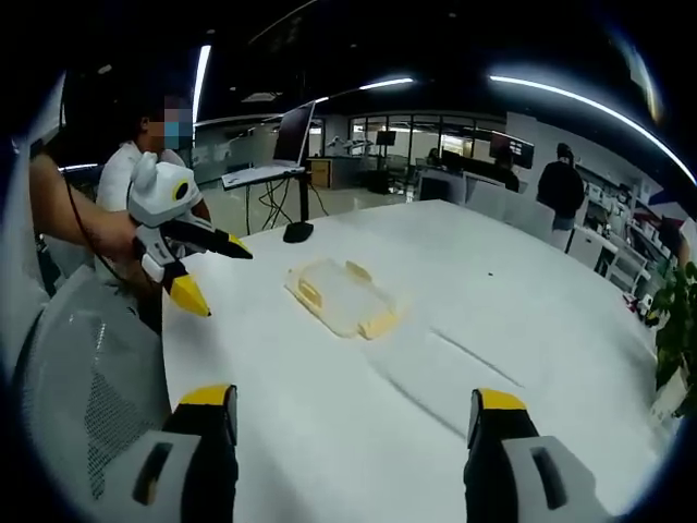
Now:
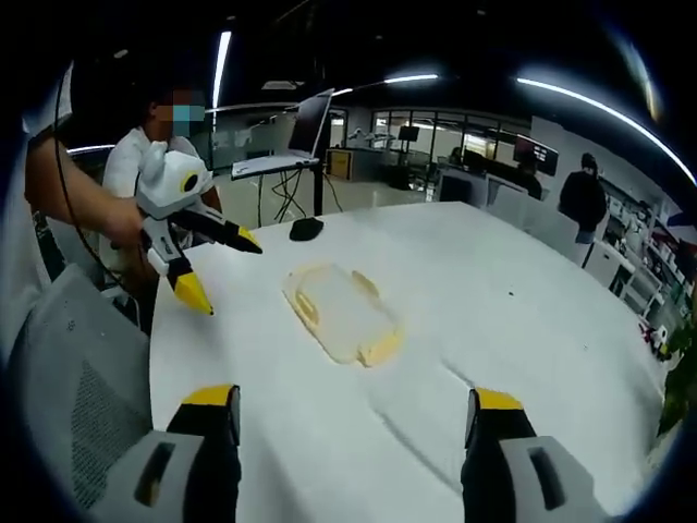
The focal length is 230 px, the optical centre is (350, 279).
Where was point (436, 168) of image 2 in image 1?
[414, 170]
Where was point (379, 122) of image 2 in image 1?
[356, 129]
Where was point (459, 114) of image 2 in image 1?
[434, 116]
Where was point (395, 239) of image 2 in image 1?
[381, 235]
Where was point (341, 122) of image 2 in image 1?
[318, 131]
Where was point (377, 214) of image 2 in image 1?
[362, 215]
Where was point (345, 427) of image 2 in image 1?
[357, 391]
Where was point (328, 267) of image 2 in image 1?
[323, 262]
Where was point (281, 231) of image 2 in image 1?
[274, 235]
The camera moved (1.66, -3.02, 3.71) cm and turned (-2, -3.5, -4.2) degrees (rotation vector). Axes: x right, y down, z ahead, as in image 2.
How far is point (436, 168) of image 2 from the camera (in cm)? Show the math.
Match in image 1: (414, 170)
Lens distortion: too large to triangulate
Estimated depth ≈ 395.3 cm
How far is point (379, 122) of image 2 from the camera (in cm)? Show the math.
Match in image 1: (356, 129)
Lens distortion: too large to triangulate
Estimated depth ≈ 459.9 cm
